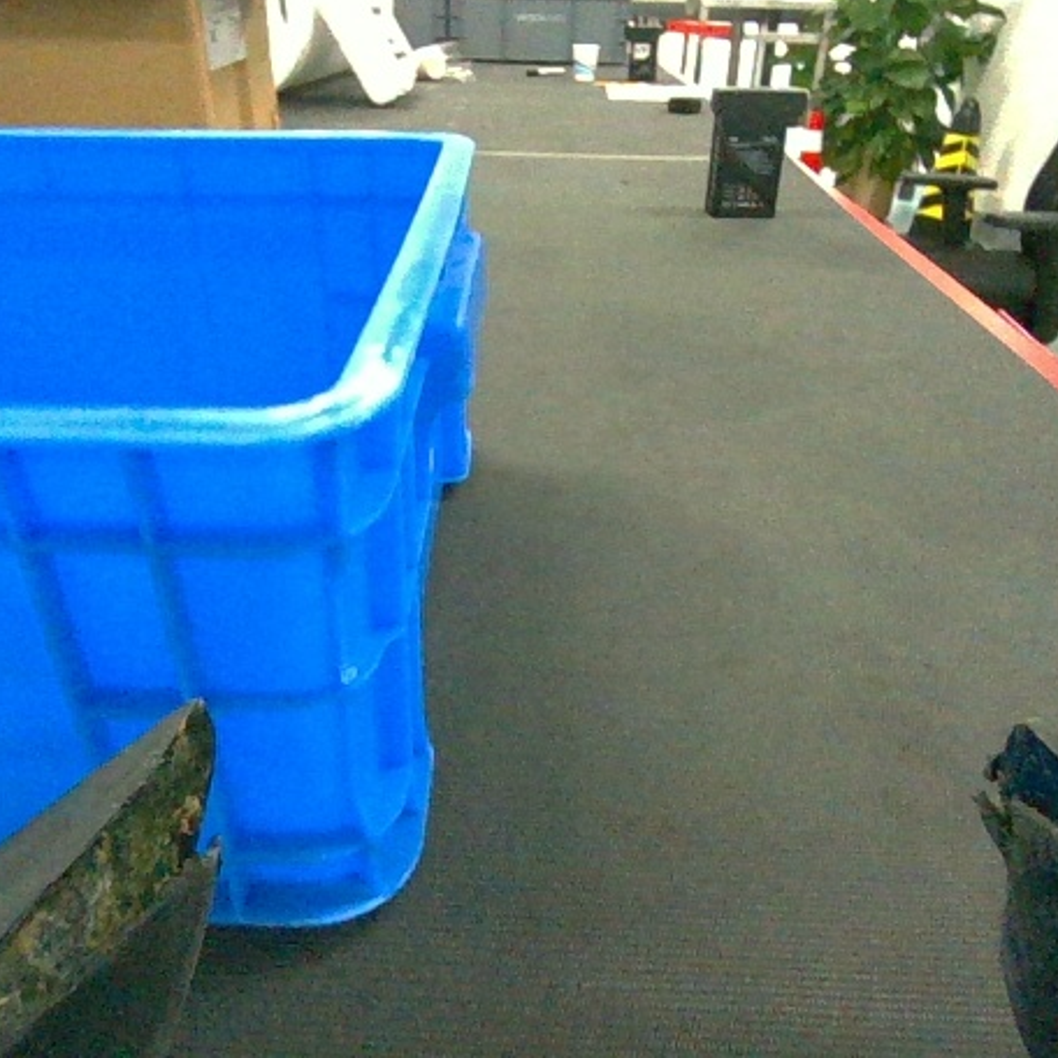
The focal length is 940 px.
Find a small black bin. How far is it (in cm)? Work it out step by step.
Position in the image: (750, 156)
Opposite edges: (750, 217), (759, 89)
Apparent size = √((759 − 750)² + (217 − 89)²) = 128 px
True size ≈ 13.2 cm
Depth = focal length × true size ÷ apparent size = 940 × 13.2 ÷ 128 = 96.9 cm
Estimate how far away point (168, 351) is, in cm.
50.4
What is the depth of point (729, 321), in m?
0.769
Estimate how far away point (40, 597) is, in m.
0.202
